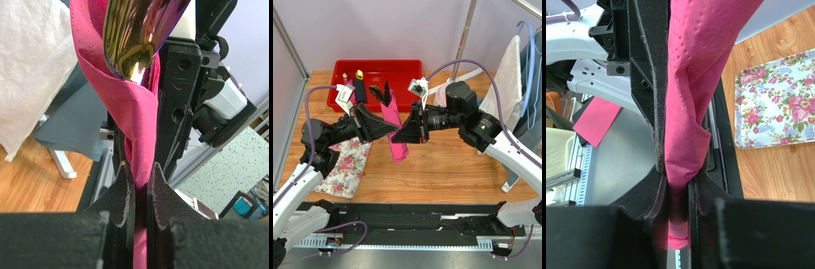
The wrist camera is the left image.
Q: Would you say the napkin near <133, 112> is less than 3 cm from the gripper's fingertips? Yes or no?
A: no
